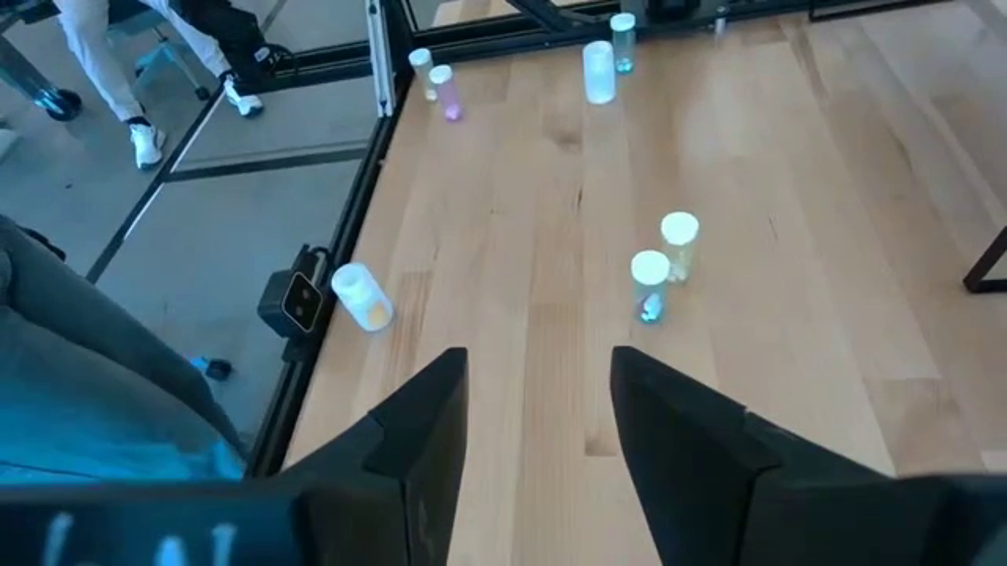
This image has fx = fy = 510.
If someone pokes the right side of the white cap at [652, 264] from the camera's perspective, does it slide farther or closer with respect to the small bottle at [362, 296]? closer
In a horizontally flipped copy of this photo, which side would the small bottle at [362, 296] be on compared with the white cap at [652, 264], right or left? right
